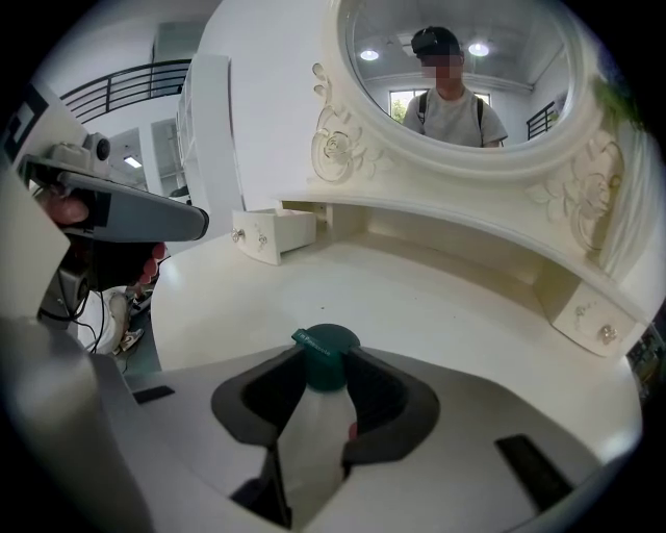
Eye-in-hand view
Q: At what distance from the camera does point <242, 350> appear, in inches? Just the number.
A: 4.6
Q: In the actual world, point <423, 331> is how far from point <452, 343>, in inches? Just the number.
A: 1.2
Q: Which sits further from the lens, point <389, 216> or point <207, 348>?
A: point <389, 216>
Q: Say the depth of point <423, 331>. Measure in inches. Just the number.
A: 5.1
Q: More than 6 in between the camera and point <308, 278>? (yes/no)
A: Yes
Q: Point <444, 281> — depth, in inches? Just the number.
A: 7.4
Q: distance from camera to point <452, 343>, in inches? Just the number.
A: 4.5
